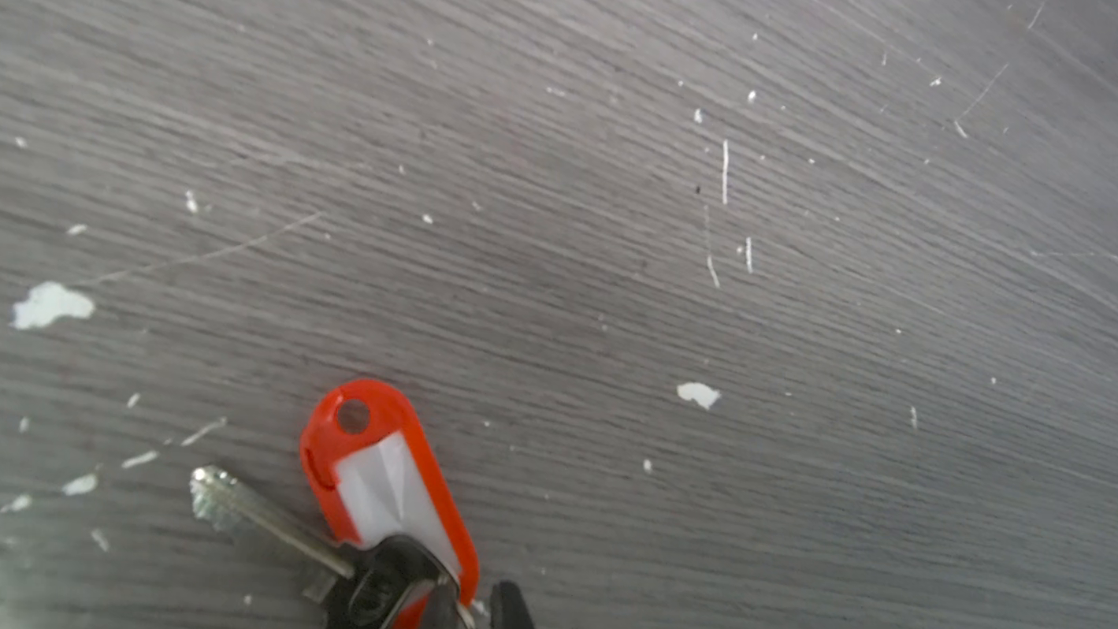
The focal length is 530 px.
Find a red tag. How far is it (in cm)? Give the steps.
Position in the image: (366, 455)
Opposite edges: (331, 527), (443, 478)
Size in pixels = √((443 - 331)² + (527 - 478)²) = 122 px
Actual size ≈ 2.1 cm
Distance from the camera = focal length · actual size / size in pixels = 530 · 2.1 / 122 = 9.1 cm
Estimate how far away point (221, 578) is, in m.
0.091
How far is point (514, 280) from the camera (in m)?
0.116
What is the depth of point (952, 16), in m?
0.183
